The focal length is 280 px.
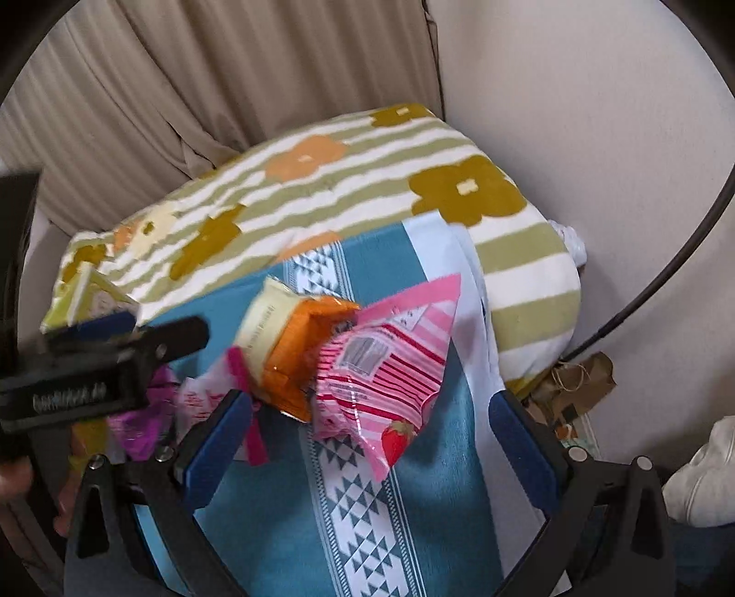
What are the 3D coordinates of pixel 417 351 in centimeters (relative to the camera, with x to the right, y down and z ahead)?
(2.8, 2.1, 15.6)

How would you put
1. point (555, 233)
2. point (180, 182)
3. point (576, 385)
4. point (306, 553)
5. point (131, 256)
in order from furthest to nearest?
point (180, 182) > point (131, 256) > point (576, 385) > point (555, 233) > point (306, 553)

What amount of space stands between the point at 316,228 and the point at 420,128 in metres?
0.494

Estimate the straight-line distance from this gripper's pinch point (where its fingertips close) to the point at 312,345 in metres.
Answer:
0.096

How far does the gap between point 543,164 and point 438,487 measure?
796 millimetres

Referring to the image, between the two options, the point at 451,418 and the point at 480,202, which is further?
the point at 480,202

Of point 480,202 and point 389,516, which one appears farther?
point 480,202

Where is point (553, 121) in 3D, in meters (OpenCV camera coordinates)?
(0.462, -0.479, 0.461)

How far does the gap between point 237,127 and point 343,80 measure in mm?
498

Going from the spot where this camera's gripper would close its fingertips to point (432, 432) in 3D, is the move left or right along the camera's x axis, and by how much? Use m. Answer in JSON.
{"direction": "right", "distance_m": 0.048}

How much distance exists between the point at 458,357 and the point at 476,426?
5.8 cm

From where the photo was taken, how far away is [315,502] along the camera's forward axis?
18.5 cm

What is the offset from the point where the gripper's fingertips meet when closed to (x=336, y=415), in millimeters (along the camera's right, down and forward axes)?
(-20, 24, 31)

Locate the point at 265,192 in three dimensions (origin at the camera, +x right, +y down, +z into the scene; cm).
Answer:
(-30.1, -36.2, 74.5)

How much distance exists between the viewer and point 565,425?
2.096 feet

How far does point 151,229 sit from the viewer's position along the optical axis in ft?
2.694

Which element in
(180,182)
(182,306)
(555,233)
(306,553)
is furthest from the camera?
(180,182)

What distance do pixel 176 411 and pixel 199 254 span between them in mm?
620

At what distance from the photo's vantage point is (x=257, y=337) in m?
0.208

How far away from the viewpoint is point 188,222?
80.5 cm

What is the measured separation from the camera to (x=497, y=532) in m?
0.143

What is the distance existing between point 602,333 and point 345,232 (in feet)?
1.782

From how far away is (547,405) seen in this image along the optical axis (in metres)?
0.558

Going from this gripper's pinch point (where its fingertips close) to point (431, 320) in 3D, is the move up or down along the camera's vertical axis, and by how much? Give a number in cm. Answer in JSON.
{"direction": "up", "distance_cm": 3.3}

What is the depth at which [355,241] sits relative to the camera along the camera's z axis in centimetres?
30.3

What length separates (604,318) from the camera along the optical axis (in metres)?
0.517
